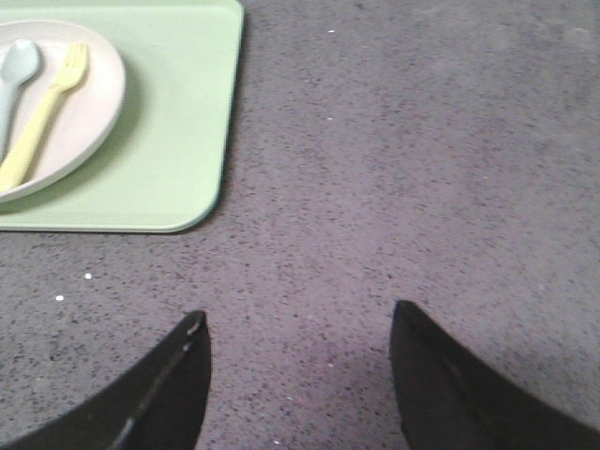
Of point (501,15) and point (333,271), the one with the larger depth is point (501,15).
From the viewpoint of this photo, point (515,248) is 31.1 cm away.
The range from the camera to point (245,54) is 42.5 cm.
